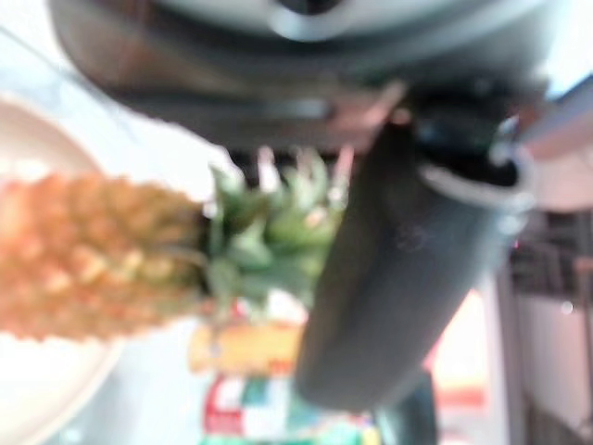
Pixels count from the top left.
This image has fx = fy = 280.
Looking at pixel (348, 376) and pixel (188, 285), what sits nearer the lens is pixel (348, 376).
Along the camera's viewing axis, pixel (212, 409) is 33 cm out.
The vector from pixel (348, 376) to pixel (188, 285) has a length of 8 cm.
The distance from the camera to pixel (121, 153) is 26 cm.
Pixel (255, 21) has a depth from the camera of 4 cm.
The distance from the camera to pixel (368, 129) is 6 cm.
Pixel (94, 239) lies at roughly 12 cm from the camera.
The vector from pixel (368, 129) to pixel (94, 239) has a length of 12 cm.
